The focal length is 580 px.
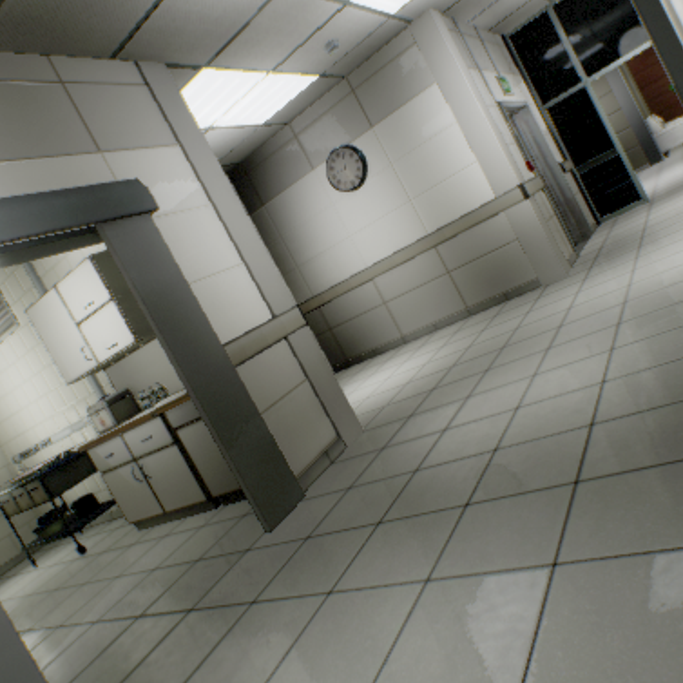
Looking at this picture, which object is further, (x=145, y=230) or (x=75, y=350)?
(x=75, y=350)

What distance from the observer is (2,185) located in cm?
307

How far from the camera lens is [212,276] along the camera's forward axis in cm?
405

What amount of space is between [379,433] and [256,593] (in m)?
1.76

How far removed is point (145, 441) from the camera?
4.83 metres

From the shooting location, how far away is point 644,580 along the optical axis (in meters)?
1.67

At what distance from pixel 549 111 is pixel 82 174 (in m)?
7.76

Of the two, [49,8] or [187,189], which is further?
[187,189]

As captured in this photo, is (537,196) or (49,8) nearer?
(49,8)

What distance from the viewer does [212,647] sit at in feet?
8.46

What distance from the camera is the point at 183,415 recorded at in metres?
4.48

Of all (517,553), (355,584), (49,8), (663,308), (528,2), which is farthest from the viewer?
(528,2)

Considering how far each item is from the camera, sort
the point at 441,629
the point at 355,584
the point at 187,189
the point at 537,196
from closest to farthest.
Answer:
1. the point at 441,629
2. the point at 355,584
3. the point at 187,189
4. the point at 537,196

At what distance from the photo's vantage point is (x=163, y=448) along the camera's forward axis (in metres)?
4.75

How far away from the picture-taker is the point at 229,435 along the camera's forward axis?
3.57 metres

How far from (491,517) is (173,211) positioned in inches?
113

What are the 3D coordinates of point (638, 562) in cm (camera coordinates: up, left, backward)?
(-65, -87, -175)

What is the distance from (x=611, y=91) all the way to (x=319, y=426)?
13.9m

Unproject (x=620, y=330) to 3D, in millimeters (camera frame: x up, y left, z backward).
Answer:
(77, -1812, -3816)

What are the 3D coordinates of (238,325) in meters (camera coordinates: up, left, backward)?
(0.12, 0.73, -4.07)

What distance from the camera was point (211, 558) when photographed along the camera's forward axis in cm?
368

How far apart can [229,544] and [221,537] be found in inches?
9.4

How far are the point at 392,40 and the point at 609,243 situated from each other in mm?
3538
